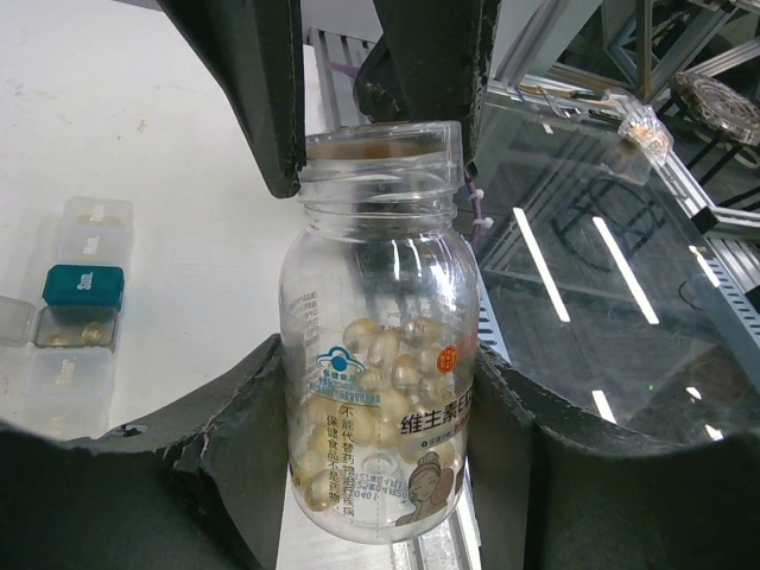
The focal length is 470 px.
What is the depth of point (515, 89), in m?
0.685
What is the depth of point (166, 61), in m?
0.460
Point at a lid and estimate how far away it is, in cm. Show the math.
Position in the image: (17, 314)
Edge pixels: (17, 299), (17, 346)
Span in the image = 346 − 299 = 47 px
True span ≈ 2.5 cm
Distance = focal length × true span / span in the image = 470 × 2.5 / 47 = 25.0 cm
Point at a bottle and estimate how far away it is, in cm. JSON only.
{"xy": [378, 279], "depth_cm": 9.7}
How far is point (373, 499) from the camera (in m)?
0.113
